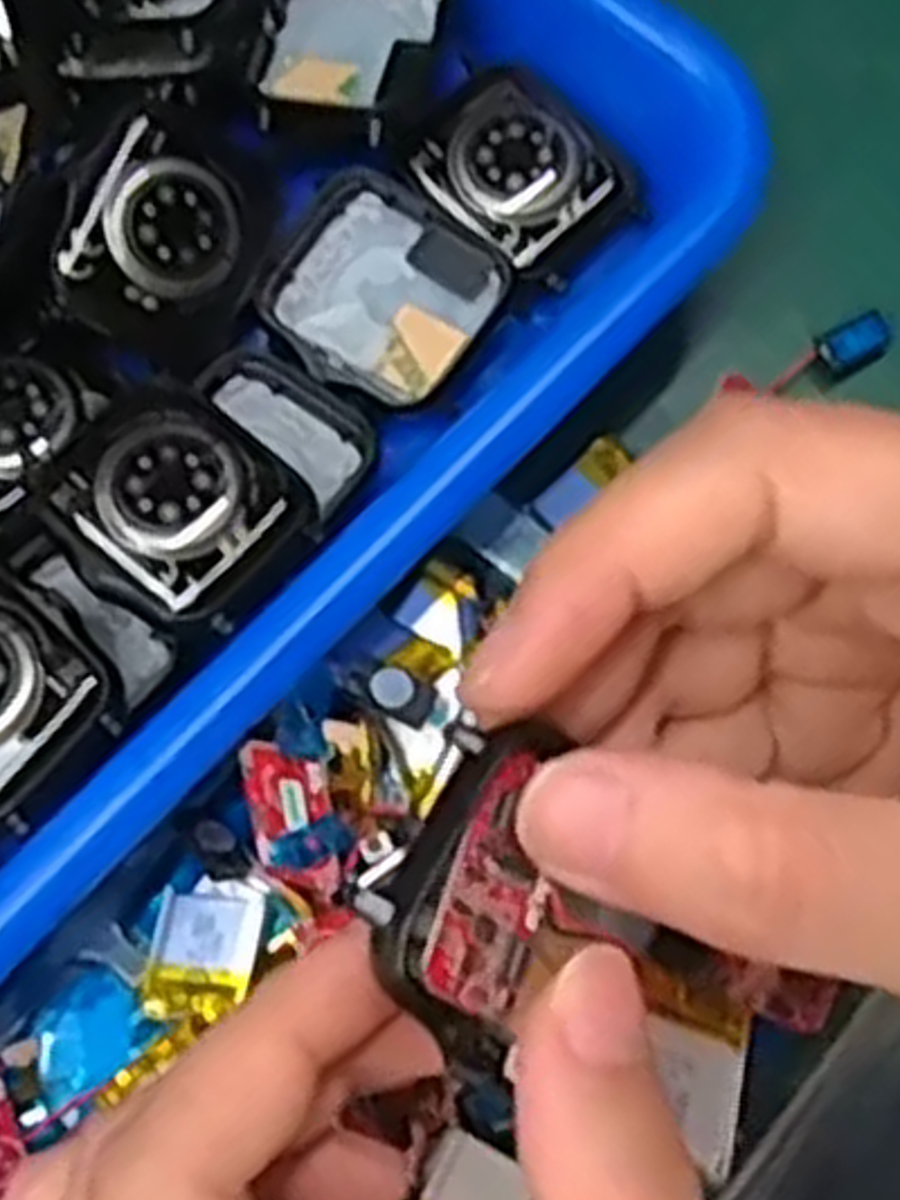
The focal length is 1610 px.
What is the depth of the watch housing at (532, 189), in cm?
30.5
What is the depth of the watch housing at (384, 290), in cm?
29.8
